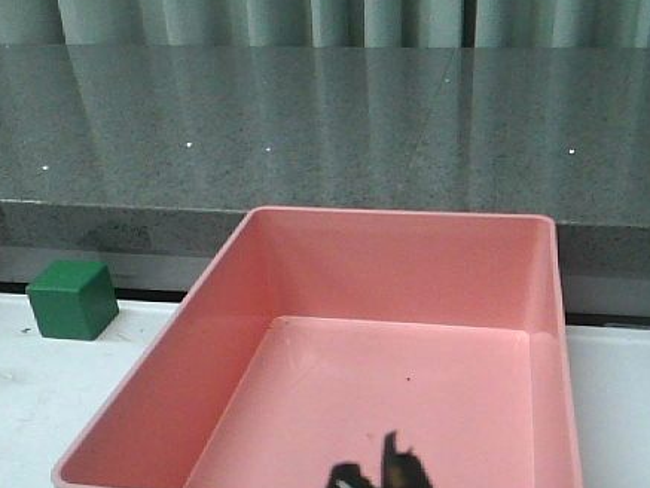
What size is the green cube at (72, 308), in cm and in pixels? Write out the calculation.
Actual size ≈ 6.7 cm
Edges: (72, 261), (72, 338)
Apparent size = 338 - 261 = 77 px
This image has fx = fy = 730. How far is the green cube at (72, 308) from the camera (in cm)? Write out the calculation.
Distance = focal length * actual size / apparent size = 730 * 6.7 / 77 = 63.5 cm
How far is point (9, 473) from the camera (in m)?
0.488
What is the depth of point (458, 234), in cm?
56.4
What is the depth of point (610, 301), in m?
0.609
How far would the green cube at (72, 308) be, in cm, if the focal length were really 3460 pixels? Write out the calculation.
Distance = focal length * actual size / apparent size = 3460 * 6.7 / 77 = 301.1 cm
